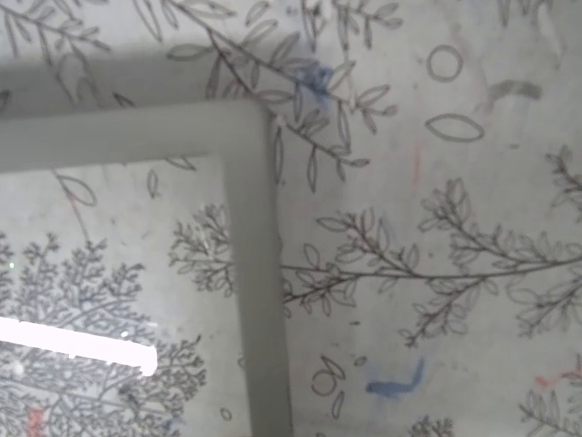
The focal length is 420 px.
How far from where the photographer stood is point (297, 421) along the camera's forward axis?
0.10 m

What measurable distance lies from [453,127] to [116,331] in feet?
0.27

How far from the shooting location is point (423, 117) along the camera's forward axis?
86 millimetres

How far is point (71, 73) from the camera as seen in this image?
0.08 meters

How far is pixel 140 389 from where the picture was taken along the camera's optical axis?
0.09m

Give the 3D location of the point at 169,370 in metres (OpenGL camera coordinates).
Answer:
(-0.028, -0.033, -0.093)

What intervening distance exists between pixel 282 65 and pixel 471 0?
36 mm

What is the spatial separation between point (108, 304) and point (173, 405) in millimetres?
27

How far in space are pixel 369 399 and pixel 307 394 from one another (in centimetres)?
1.5

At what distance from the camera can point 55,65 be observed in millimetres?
82

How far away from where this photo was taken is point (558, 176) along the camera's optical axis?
0.09 meters

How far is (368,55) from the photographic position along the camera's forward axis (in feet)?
0.28

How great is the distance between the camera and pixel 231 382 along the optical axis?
0.09 metres

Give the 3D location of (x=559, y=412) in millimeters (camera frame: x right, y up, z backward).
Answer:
(66, -45, -99)
